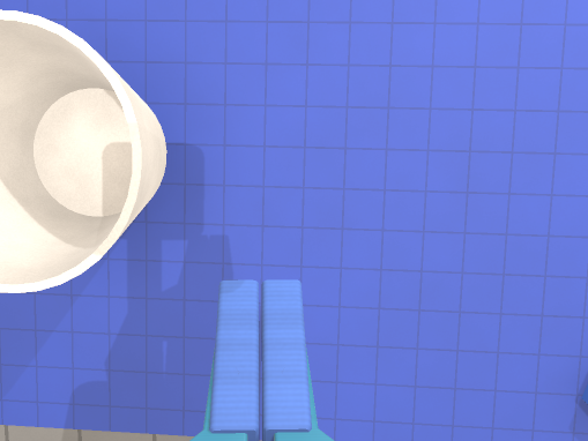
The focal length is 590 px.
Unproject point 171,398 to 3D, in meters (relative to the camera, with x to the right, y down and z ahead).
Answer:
(-0.059, 0.086, 0.281)

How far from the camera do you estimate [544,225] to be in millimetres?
263

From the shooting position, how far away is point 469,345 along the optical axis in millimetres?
271

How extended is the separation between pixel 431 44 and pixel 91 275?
0.19 metres

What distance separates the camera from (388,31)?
255 millimetres

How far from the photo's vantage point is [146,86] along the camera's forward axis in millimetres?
263

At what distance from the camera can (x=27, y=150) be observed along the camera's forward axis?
0.26 meters

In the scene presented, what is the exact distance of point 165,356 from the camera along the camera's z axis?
27.9cm

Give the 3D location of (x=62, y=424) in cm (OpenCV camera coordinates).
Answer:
(-11.4, 10.0, 28.6)

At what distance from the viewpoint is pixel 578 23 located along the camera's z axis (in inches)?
9.89

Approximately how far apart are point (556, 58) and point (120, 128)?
0.19 meters

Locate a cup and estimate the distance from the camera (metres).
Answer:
(12, 151), 0.252 metres

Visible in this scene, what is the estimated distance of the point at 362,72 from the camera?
0.847ft
